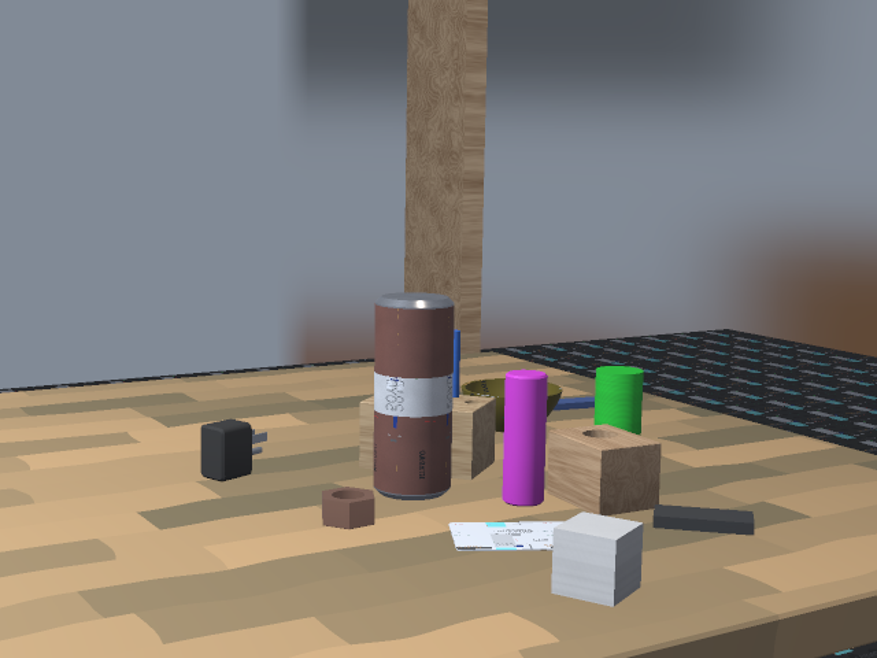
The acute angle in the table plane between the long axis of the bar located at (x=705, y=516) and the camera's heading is 79°.
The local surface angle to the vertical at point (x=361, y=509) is 1°.
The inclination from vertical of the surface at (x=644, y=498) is 0°.
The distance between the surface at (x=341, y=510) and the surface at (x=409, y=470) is 7.3 centimeters.
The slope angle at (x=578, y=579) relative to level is 90°.
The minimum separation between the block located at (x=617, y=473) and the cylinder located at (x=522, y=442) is 1.2 centimeters.
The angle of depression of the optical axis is 8°.
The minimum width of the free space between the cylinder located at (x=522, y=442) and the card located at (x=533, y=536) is 3.4 centimeters.
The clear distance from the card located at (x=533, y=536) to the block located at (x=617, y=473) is 1.8 centimeters.
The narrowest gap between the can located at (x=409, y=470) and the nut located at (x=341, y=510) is 3.7 centimeters.
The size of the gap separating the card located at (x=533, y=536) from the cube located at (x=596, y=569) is 4.2 centimeters.
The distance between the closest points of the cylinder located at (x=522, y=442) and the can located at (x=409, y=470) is 3.7 centimeters.
